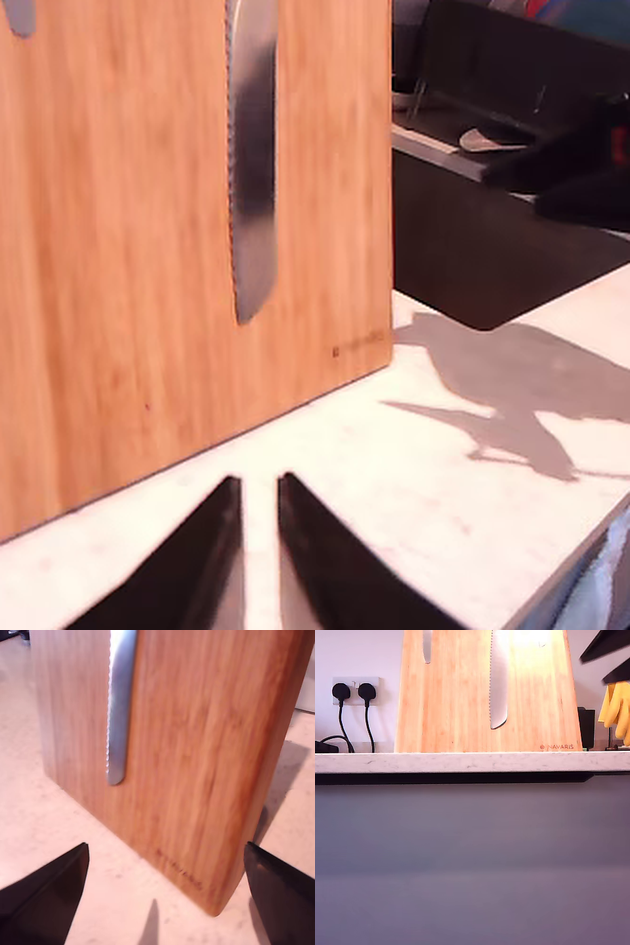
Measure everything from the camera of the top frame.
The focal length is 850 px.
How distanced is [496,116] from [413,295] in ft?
1.658

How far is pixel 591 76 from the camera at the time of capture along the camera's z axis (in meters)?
0.953

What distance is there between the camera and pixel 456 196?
878 mm

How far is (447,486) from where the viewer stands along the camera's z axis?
0.403 metres

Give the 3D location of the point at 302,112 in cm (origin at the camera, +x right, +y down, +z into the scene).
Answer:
(-0.7, -9.8, 41.4)

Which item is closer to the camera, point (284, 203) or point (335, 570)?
point (335, 570)

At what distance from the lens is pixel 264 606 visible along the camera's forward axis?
0.998 feet

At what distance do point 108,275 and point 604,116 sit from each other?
30.0 cm

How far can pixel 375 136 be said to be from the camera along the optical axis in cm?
45.0

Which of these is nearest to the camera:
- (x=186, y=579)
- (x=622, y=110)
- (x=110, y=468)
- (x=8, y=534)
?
(x=186, y=579)

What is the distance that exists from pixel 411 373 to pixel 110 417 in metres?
0.215

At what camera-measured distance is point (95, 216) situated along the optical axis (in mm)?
313

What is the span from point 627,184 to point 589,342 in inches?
8.78

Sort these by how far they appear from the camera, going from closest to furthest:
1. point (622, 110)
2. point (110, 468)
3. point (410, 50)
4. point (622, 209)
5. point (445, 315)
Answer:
point (110, 468), point (622, 209), point (622, 110), point (445, 315), point (410, 50)

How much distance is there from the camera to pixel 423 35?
1078 millimetres

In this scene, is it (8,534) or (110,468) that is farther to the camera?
(110,468)

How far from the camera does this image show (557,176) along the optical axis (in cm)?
48.3

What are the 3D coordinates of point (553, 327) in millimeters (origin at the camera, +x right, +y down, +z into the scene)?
(165, 9, 616)

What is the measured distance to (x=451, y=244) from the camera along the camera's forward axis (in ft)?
2.400

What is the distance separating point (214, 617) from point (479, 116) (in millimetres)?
1021

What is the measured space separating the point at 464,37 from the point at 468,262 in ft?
1.473

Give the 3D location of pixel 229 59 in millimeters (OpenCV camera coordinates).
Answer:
(-36, -109, 364)

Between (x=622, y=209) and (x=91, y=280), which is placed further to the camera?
(x=622, y=209)
